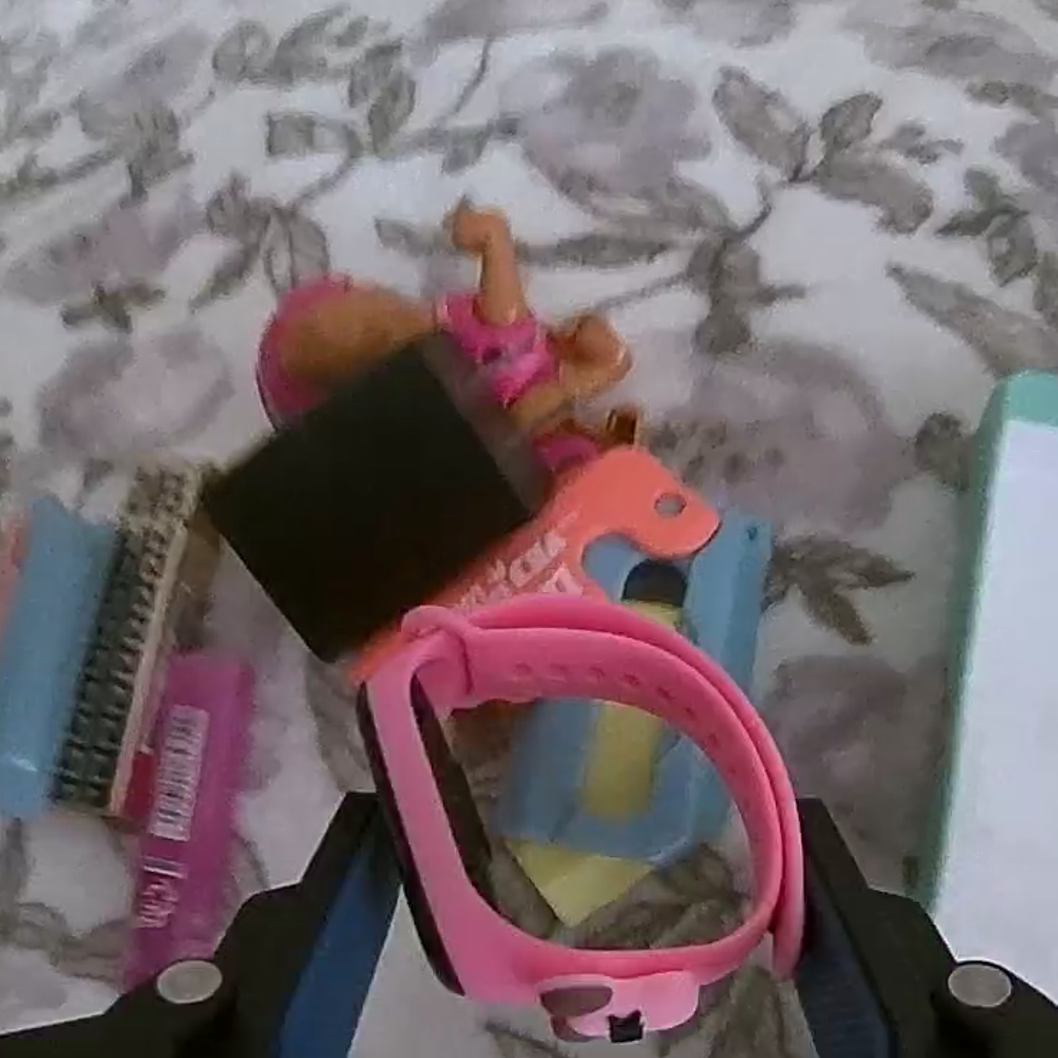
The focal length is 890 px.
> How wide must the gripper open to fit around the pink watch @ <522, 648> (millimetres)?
In reality, the pink watch @ <522, 648> is 47 millimetres wide.
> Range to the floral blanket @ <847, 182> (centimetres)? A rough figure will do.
The z-distance from the camera to the floral blanket @ <847, 182> is 22 centimetres.
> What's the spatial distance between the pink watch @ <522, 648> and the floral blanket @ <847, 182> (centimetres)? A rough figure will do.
The segment joining the pink watch @ <522, 648> and the floral blanket @ <847, 182> has a length of 17 centimetres.
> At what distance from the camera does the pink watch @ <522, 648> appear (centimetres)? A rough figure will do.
From the lens, the pink watch @ <522, 648> is about 12 centimetres away.
